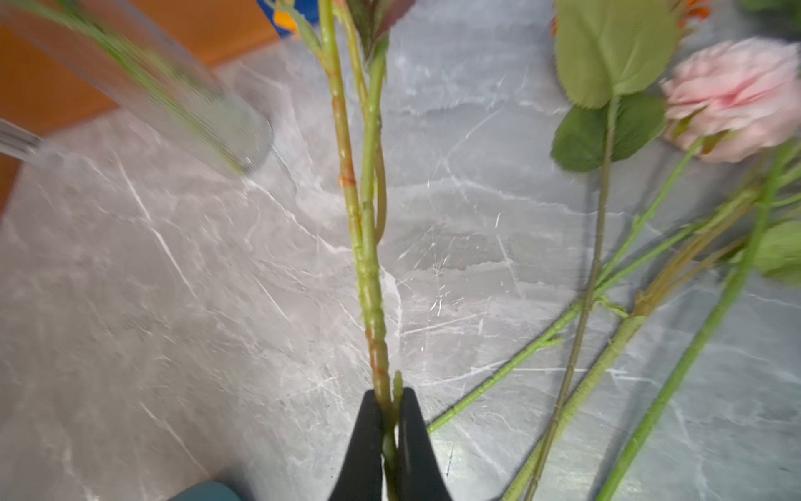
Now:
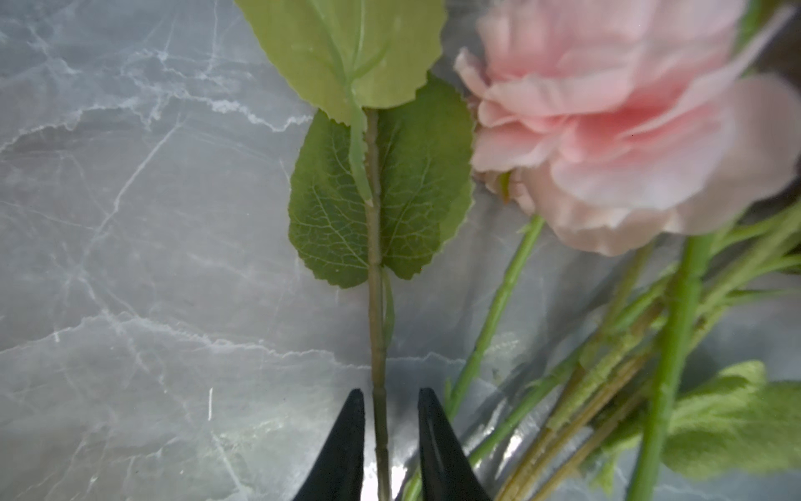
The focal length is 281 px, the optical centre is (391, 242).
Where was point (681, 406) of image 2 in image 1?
[780, 233]
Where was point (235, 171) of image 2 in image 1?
[526, 128]
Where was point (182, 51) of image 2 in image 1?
[508, 82]
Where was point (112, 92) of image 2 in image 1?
[473, 95]
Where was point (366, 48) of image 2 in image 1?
[628, 72]
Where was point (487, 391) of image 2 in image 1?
[655, 234]
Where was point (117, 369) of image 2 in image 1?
[454, 200]
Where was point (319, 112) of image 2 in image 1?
[575, 105]
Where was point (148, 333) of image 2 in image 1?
[472, 187]
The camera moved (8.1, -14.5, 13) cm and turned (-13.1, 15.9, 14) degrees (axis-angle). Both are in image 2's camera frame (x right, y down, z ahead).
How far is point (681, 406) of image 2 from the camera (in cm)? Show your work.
Same point in image 1: (780, 233)
Lens distortion: small, but non-square pixels can throw off triangulation
Depth ≈ 8.4 cm
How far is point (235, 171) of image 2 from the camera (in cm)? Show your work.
Same point in image 1: (526, 128)
Lens distortion: small
With the camera's turn undone = (526, 128) rotated by (13.1, -15.9, -14) degrees = (411, 35)
Shift in x = 411 − 235 = 176 px
Pixels from centre = 411 − 391 = 20 px
Depth = (focal length × move right − pixels from centre × move ahead) / shift = (281 × 8.1 − 20 × 13) / 176 = (2276.1 − 260) / 176 = 2016.1 / 176 = 11.5 cm
